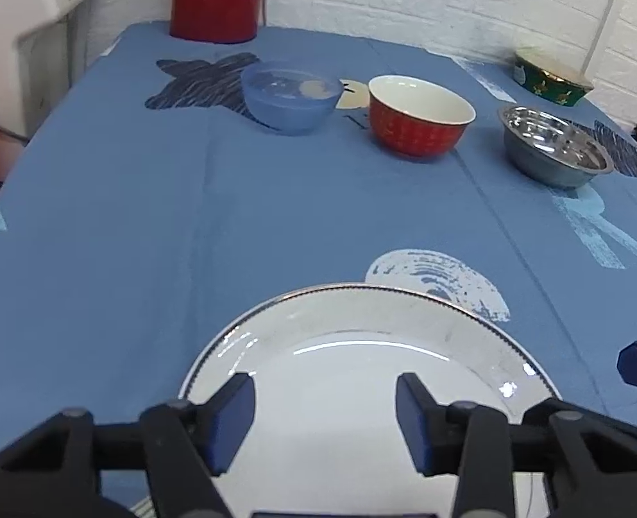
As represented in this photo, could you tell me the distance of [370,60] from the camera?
0.687 meters

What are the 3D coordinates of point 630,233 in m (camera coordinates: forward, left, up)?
(0.448, -0.344, 0.030)

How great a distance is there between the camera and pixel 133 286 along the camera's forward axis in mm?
281

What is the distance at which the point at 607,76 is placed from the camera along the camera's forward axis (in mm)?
883

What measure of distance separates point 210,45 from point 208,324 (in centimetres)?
50.4

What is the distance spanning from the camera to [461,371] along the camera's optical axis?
0.235 metres

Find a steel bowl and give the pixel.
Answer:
(555, 155)

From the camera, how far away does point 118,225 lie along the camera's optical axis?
0.320 meters

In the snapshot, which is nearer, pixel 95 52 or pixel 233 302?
pixel 233 302

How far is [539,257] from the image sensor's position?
0.380m

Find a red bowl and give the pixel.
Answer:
(420, 115)

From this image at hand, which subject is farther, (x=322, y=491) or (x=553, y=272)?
(x=553, y=272)

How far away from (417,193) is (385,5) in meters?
0.521

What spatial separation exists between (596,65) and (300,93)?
0.767 meters

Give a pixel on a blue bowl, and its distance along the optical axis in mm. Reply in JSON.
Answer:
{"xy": [290, 105], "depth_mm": 425}

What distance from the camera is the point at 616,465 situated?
74mm

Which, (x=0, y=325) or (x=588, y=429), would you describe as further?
(x=0, y=325)

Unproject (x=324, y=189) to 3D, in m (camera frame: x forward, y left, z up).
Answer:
(0.395, -0.005, 0.057)

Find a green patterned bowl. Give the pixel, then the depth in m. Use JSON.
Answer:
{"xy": [552, 76], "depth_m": 0.716}

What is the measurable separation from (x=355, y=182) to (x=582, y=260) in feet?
0.718

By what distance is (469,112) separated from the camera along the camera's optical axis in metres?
0.451
